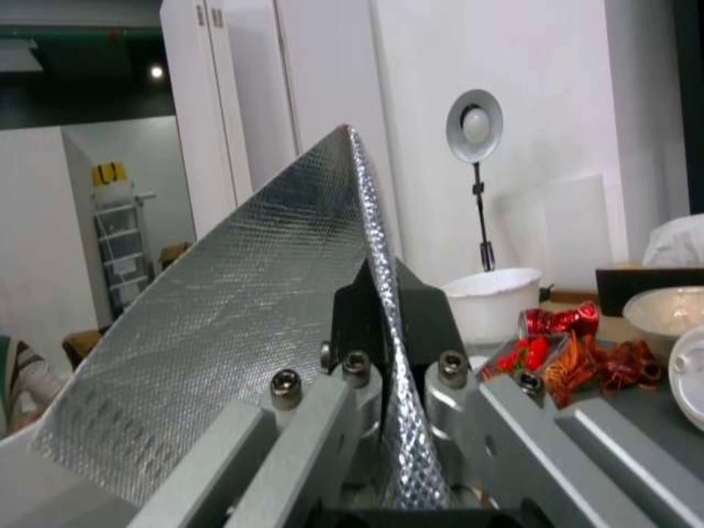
Q1. How much distance separates the camera from the point at column 512, row 114?
A1. About 102.6cm

Q2. i need the depth for the point at column 438, row 307
A2. About 11.7cm

Q3. The point at column 51, row 147 — depth?
A3. About 293.9cm

